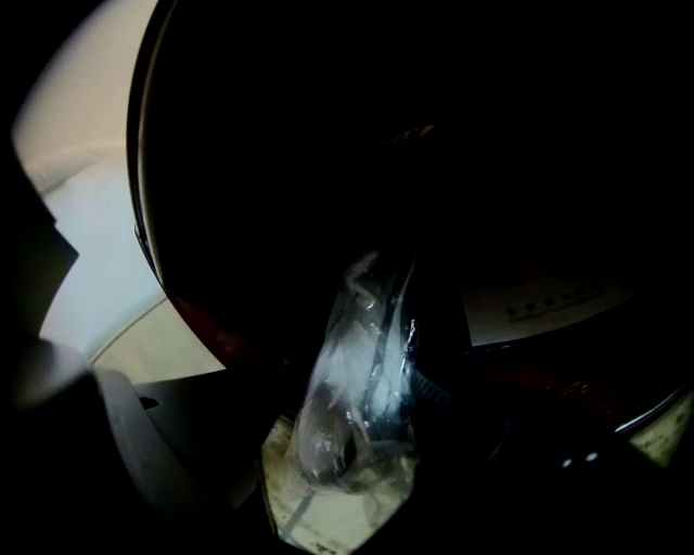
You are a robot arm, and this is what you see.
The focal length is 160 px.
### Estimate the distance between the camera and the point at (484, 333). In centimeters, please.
10.7 centimeters

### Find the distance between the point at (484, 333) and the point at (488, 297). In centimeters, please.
4.4 centimeters

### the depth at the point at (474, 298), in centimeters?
13.7 centimeters

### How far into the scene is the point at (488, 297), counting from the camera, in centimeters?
13.1 centimeters

